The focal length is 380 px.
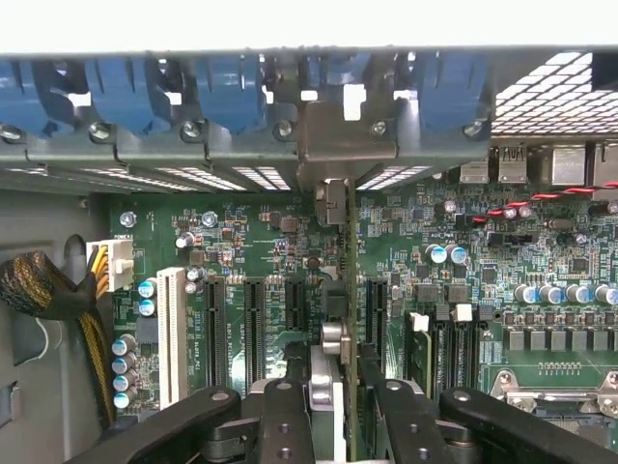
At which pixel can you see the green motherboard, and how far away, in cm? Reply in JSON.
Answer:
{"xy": [463, 243], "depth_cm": 19.3}

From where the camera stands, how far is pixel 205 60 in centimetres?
6.7

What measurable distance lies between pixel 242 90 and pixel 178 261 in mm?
141

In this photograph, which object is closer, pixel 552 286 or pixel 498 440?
pixel 498 440

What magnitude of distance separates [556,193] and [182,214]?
169mm

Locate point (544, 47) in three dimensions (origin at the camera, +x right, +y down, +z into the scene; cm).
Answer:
(2.6, -2.1, 4.2)

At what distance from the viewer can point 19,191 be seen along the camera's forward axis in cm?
14.4

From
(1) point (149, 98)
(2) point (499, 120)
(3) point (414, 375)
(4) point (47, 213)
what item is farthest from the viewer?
(3) point (414, 375)

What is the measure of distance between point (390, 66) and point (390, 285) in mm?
134

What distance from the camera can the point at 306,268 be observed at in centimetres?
19.4

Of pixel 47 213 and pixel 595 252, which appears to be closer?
pixel 47 213

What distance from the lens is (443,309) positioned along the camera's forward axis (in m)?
0.176

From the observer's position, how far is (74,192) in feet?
0.542

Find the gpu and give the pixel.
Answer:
[340, 320]

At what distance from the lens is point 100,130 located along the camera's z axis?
8.2 centimetres

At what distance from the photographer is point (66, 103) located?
0.078 metres

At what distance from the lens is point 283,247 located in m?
0.194

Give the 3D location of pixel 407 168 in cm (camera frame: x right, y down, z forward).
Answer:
(2.7, -1.8, 10.3)

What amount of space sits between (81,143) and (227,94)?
3.8cm
